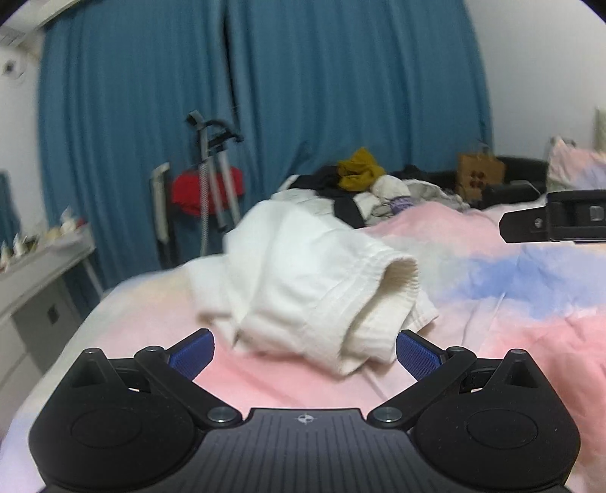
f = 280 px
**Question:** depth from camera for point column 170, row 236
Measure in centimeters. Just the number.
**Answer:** 114.4

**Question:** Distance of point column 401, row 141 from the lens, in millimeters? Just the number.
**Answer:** 1620

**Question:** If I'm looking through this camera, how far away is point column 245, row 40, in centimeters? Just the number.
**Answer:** 125.3

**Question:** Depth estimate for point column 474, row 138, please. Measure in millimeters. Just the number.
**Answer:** 1664

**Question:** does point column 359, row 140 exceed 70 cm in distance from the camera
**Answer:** yes

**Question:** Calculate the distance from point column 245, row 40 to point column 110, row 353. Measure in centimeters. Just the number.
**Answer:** 173.4

